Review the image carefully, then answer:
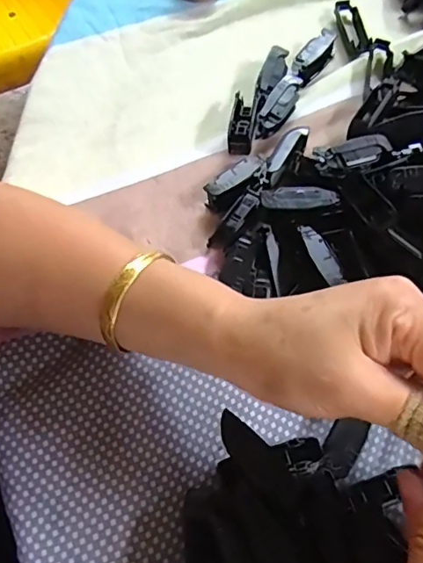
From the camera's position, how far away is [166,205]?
1.143 feet

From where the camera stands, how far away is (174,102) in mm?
390

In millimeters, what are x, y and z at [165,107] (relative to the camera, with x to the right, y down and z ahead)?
(-33, -126, 388)

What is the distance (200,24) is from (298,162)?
0.164 metres

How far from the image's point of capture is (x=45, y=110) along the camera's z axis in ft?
1.261

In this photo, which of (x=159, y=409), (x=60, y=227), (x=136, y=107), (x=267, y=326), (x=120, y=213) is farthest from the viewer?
(x=136, y=107)

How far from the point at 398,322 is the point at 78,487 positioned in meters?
0.192

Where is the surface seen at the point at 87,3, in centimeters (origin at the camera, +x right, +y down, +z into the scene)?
(-10.0, -22.5, 43.8)

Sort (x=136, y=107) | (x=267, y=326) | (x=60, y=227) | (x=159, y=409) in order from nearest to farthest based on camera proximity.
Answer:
(x=267, y=326)
(x=60, y=227)
(x=159, y=409)
(x=136, y=107)

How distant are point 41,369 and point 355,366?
19.4cm

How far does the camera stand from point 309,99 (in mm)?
391

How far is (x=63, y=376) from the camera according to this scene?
29.9cm

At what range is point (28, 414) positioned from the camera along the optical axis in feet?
0.949

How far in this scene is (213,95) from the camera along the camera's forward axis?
0.392m

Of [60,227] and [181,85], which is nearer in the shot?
[60,227]

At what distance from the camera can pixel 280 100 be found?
0.369 metres

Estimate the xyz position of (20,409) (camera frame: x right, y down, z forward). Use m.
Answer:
(-0.108, 0.073, 0.291)

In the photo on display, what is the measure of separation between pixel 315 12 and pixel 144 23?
13.7cm

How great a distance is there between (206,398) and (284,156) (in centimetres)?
16.6

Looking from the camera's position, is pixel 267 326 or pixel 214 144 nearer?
pixel 267 326

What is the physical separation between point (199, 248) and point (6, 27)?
104.5 centimetres

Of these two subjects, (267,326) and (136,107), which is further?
(136,107)

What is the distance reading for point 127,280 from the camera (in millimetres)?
239
